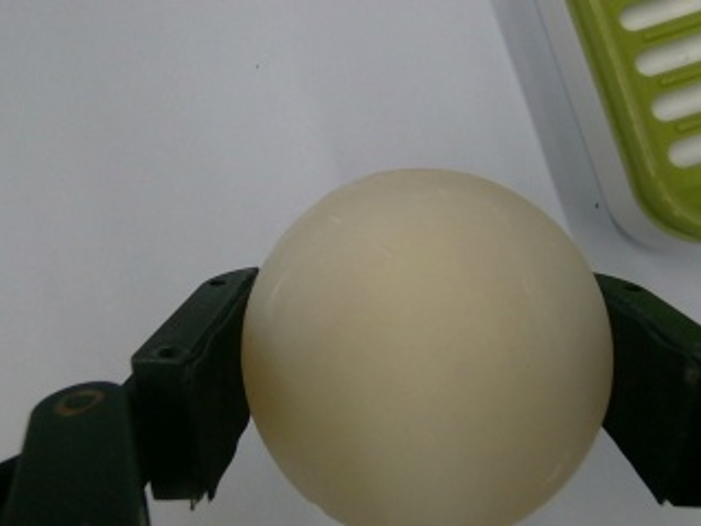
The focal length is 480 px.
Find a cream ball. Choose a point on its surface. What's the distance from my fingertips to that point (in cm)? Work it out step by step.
Where the fingertips would meet: at (407, 290), depth ≈ 11.2 cm
Cream ball: at (426, 351), depth ≈ 7.0 cm
Forward = object depth - fingertip depth = 7.0 - 11.2 = -4.2 cm
Right of the fingertips ≈ -0.1 cm
Down from the fingertips ≈ 0.6 cm
Distance = sqrt(forward^2 + right^2 + down^2) = sqrt((-4.2)^2 + (-0.1)^2 + 0.6^2) = 4.2 cm
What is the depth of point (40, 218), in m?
0.18
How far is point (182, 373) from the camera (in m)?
0.06
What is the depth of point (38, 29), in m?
0.19
